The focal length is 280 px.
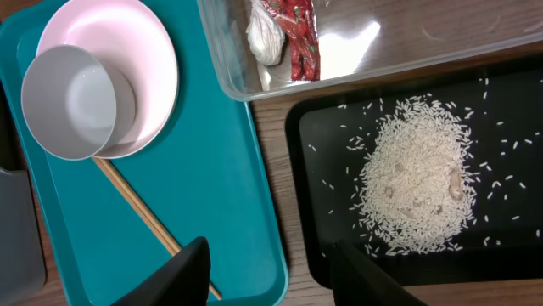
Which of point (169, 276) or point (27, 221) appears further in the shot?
point (27, 221)

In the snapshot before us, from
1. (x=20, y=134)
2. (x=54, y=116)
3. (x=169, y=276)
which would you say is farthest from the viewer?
(x=20, y=134)

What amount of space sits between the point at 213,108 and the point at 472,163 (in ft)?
0.890

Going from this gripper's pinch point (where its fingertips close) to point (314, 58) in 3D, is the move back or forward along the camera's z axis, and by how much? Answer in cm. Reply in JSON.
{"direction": "forward", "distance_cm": 17.2}

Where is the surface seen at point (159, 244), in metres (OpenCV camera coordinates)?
(-0.137, 0.116, 0.342)

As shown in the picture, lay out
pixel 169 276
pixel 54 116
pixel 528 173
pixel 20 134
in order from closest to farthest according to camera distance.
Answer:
pixel 169 276
pixel 528 173
pixel 54 116
pixel 20 134

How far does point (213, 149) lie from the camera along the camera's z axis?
31.6cm

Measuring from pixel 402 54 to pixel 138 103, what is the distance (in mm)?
293

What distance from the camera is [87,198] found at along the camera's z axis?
1.169 feet

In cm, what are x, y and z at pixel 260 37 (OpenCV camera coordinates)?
(-0.9, -10.8, 26.1)

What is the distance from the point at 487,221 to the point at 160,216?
0.355 meters

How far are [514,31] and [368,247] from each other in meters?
0.247

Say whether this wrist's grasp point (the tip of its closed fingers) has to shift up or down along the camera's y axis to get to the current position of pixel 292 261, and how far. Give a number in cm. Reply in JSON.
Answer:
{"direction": "down", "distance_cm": 9.0}

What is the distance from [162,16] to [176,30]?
2.4 cm

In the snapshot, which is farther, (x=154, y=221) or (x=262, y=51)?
(x=154, y=221)

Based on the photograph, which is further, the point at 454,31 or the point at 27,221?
the point at 27,221

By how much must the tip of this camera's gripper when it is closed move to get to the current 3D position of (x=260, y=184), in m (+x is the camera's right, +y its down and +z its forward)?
(-0.009, 0.002, 0.214)

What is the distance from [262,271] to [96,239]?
0.226 metres

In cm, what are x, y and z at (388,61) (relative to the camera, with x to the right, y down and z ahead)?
(11.9, -9.0, 27.3)

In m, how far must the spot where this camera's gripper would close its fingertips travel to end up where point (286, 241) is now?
0.227

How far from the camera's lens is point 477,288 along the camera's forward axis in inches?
10.85

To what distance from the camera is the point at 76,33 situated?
32.4 cm

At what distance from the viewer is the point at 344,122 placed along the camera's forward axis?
0.935 feet

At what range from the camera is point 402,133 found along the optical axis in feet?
0.900

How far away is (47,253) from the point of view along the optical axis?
0.380 m

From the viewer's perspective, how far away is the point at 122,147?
32.6 centimetres

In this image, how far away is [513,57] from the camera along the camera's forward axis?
0.819ft
